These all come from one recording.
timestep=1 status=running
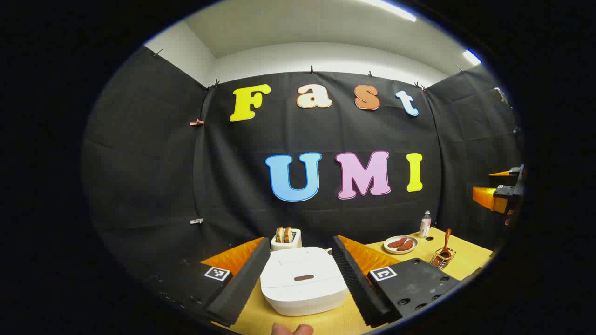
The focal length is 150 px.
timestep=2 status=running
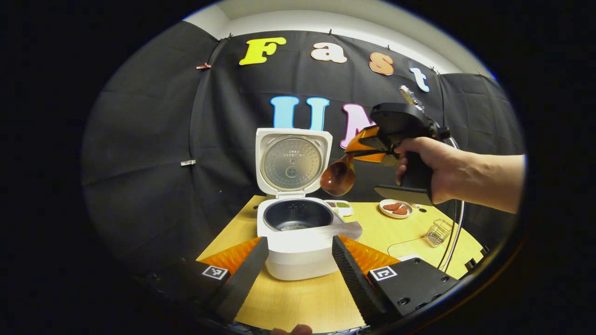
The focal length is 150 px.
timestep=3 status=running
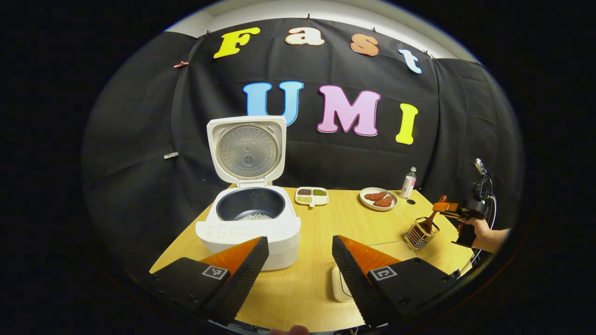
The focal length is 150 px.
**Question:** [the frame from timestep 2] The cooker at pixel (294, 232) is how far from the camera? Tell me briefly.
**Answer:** About 27.9 cm from the camera.

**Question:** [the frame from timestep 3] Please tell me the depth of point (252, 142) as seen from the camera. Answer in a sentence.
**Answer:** The camera is 42.4 cm from point (252, 142).

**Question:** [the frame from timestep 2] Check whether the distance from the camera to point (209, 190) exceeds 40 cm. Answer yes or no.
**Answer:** Yes.

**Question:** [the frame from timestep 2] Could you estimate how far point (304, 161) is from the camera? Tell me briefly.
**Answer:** 47.9 cm or so.

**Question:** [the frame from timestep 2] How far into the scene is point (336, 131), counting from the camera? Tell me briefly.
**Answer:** Depth: 79.7 cm.

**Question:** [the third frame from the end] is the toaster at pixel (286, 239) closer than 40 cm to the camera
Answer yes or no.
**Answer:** No.

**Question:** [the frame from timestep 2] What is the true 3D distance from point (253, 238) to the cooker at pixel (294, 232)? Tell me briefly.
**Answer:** 26.9 cm

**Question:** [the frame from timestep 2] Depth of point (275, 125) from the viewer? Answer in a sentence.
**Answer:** Point (275, 125) sits about 79.3 cm away.

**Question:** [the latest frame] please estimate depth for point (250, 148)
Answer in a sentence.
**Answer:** Point (250, 148) sits about 43.4 cm away.

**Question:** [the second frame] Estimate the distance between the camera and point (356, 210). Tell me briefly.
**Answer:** About 72.4 cm from the camera.

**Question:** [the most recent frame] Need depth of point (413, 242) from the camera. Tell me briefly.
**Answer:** Around 34.1 cm.

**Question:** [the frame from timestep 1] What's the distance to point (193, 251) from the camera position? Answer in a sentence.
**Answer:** I'd say 64.7 cm.

